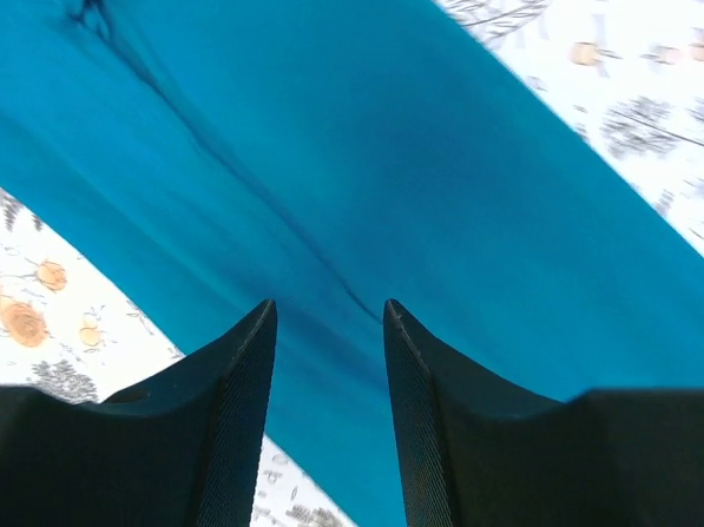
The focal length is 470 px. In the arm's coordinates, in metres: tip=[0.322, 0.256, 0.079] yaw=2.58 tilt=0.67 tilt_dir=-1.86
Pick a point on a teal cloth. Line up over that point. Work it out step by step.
Teal cloth: pixel (244, 132)
Where the gripper would land: (360, 260)
Error right in the image ≈ -0.052 m
Error up in the image ≈ 0.057 m
Image right, in the arm's axes = (cos(yaw), sin(yaw)) = (cos(2.58), sin(2.58)) = (-0.846, 0.533)
Image up, in the arm's axes = (-sin(yaw), cos(yaw)) = (-0.533, -0.846)
Move = error right × image right + error up × image up = -0.052 × (-0.846, 0.533) + 0.057 × (-0.533, -0.846) = (0.014, -0.076) m
New position = tip + move = (0.322, 0.256) + (0.014, -0.076) = (0.336, 0.180) m
Distance to move = √(0.014² + (-0.076)²) = 0.077 m
Lined up before moving (within 0.02 m)? 0.077 ≥ 0.02, so no
